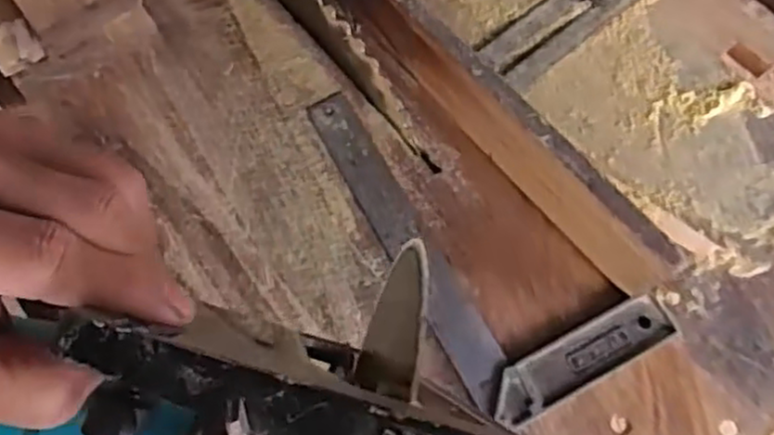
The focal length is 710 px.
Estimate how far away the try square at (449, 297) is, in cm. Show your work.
Opposite edges: (309, 107), (662, 340)
True size ≈ 40.0 cm
Apparent size = √((662 - 309)² + (340 - 107)²) = 423 px
Depth = focal length · true size / apparent size = 710 · 40.0 / 423 = 67.1 cm
